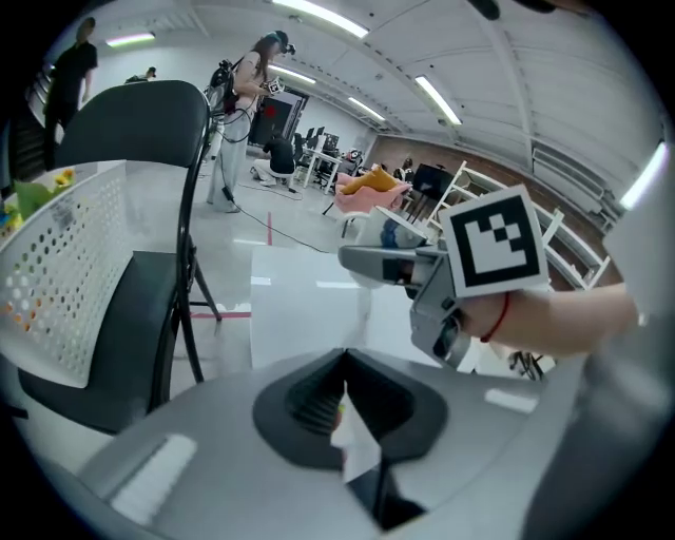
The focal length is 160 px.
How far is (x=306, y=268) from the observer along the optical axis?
15.58 inches

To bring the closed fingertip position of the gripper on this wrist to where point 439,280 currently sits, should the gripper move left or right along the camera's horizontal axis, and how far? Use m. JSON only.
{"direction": "right", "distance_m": 0.072}

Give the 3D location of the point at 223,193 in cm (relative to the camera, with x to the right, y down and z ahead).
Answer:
(-101.7, -65.5, 109.1)

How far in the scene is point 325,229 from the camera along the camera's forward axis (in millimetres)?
1728

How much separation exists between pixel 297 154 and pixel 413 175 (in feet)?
9.21

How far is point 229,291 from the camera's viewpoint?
0.70 m

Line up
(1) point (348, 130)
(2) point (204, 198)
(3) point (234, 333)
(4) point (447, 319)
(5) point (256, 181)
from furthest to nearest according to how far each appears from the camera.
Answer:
(1) point (348, 130)
(5) point (256, 181)
(2) point (204, 198)
(3) point (234, 333)
(4) point (447, 319)

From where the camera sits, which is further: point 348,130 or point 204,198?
point 348,130

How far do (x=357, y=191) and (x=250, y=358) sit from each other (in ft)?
5.21

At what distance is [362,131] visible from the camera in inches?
185.89

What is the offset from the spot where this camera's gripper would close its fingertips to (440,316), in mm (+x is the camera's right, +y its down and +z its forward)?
(78, -12, 14)

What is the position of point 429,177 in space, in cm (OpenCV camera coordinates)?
(206.4, -219.1, 317.1)

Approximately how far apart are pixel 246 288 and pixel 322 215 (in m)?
1.54

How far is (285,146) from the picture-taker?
79.33 inches

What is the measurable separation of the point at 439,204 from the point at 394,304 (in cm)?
333.0

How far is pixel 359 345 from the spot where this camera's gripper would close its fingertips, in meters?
0.20

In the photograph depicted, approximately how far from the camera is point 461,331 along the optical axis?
0.445 feet

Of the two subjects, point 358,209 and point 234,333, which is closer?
point 234,333

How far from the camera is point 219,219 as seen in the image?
109.0 cm

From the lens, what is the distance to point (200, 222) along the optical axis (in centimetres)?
97.0

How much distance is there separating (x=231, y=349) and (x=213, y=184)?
1389 millimetres

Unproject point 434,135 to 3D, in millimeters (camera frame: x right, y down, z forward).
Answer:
(2582, -3809, 3302)

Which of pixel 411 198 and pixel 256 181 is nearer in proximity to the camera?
pixel 256 181

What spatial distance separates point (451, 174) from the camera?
9.192 ft

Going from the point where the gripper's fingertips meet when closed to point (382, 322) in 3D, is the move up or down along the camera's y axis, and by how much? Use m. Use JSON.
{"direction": "down", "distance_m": 0.071}

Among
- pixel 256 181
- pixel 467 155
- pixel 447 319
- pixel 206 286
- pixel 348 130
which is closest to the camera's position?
pixel 447 319

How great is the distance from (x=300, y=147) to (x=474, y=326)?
3.56m
